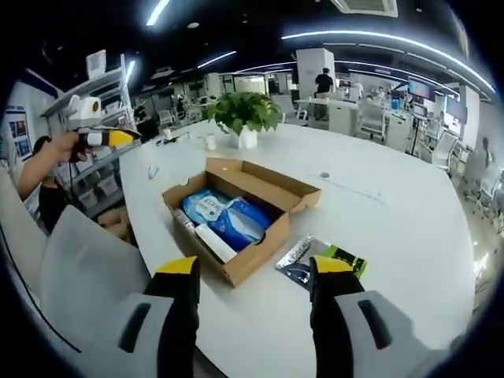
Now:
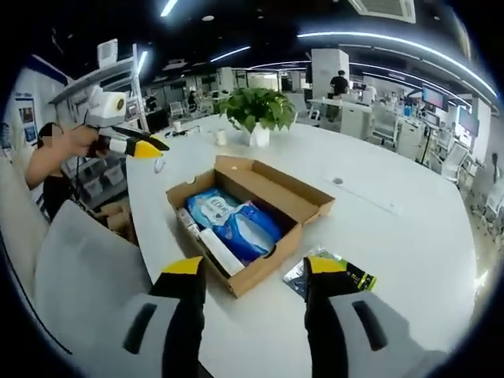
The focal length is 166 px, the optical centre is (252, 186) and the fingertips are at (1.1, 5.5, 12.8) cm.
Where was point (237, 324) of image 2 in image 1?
[235, 312]
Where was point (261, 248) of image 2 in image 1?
[252, 237]
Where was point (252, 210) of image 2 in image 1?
[242, 204]
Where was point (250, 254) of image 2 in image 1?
[243, 243]
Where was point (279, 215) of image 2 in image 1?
[268, 207]
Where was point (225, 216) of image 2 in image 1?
[218, 212]
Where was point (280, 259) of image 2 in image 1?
[272, 247]
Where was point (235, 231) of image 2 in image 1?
[228, 223]
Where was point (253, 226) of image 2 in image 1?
[245, 218]
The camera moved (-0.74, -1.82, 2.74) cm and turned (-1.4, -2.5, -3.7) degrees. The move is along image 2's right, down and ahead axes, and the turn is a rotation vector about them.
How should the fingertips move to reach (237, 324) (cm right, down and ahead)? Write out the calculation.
Match in image 1: (235, 312)
Lens distortion: too large to triangulate
Estimated depth ≈ 20.2 cm
Right of the camera ≈ -2.5 cm
Down from the camera ≈ 22.8 cm
From the fingertips = (right, down, depth) - fingertips = (-2.5, 22.8, 20.2) - (1.1, 5.5, 12.8) = (-3.6, 17.3, 7.4) cm
Between the fingers? no
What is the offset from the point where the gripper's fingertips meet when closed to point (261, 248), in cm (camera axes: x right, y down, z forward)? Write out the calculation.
Match in image 1: (252, 237)
Lens distortion: too large to triangulate
Estimated depth ≈ 26.2 cm
Right of the camera ≈ 1.5 cm
Down from the camera ≈ 10.4 cm
From the fingertips = (right, down, depth) - fingertips = (1.5, 10.4, 26.2) - (1.1, 5.5, 12.8) = (0.4, 4.9, 13.4) cm
Between the fingers? no
